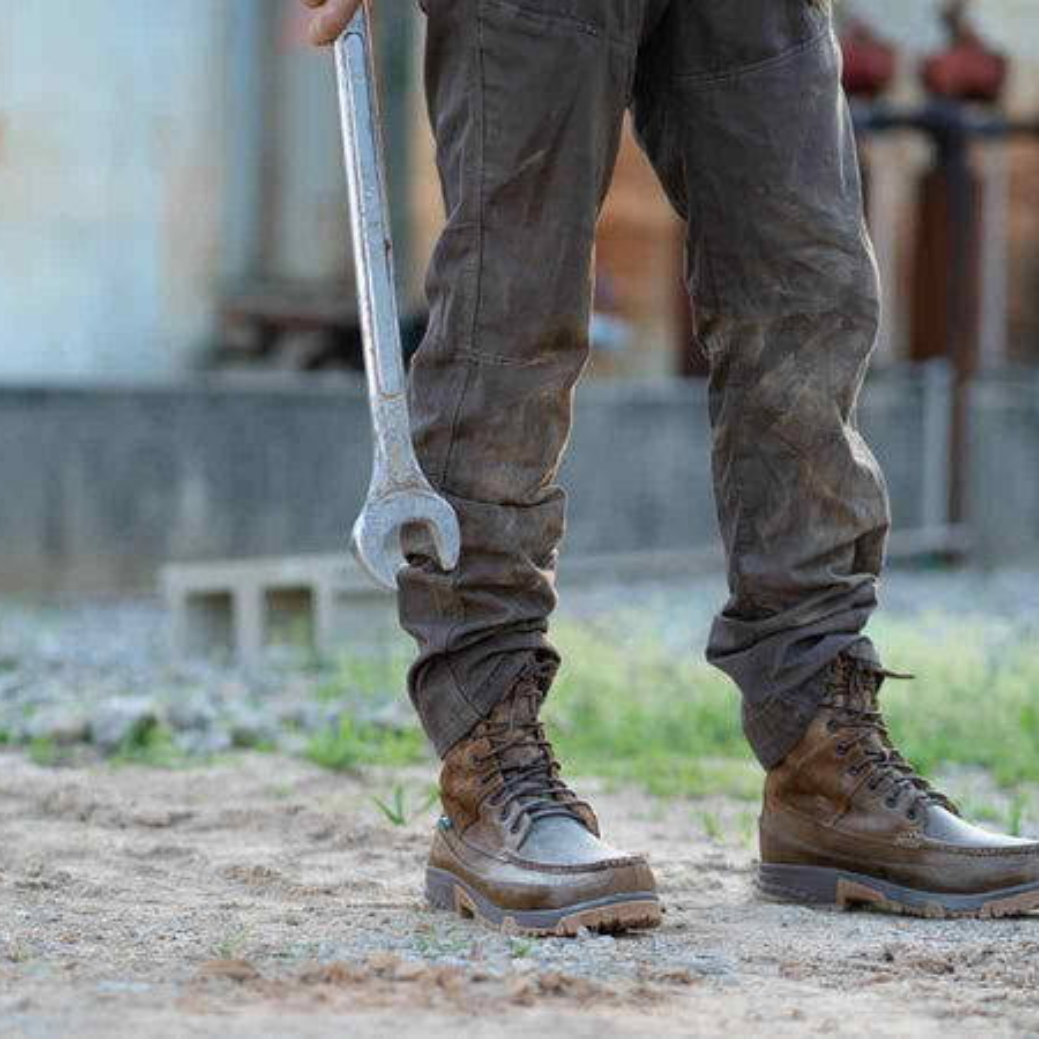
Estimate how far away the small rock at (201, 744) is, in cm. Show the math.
Edges: (176, 744), (232, 743)
Actual size ≈ 10.5 cm
Size in pixels = √((232 − 176)² + (744 − 743)²) = 56 px
Focal length ≈ 4330 px
Distance from the camera = focal length × actual size / size in pixels = 4330 × 10.5 / 56 = 811.9 cm
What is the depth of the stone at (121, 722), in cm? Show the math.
Edges: (90, 721), (161, 721)
Actual size ≈ 13.5 cm
Size in pixels = 161 − 90 = 71 px
Distance from the camera = focal length × actual size / size in pixels = 4330 × 13.5 / 71 = 823.3 cm
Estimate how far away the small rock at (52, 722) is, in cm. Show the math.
Edges: (25, 723), (87, 723)
Actual size ≈ 11.9 cm
Size in pixels = 87 − 25 = 62 px
Distance from the camera = focal length × actual size / size in pixels = 4330 × 11.9 / 62 = 831.1 cm
